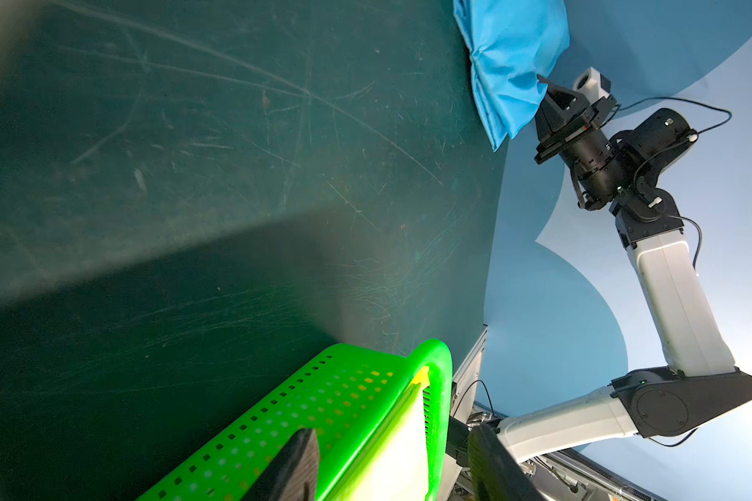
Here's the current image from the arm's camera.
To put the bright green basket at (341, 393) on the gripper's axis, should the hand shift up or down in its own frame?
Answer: Down
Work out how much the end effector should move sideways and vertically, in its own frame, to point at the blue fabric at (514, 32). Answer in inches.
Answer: Right: 5 inches, up: 6 inches
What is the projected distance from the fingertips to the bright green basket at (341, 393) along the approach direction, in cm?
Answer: ~7 centimeters
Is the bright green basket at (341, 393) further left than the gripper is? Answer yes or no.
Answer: Yes
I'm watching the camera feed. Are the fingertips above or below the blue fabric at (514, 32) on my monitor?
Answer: Below
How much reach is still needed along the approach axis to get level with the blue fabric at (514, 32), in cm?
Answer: ~34 centimeters
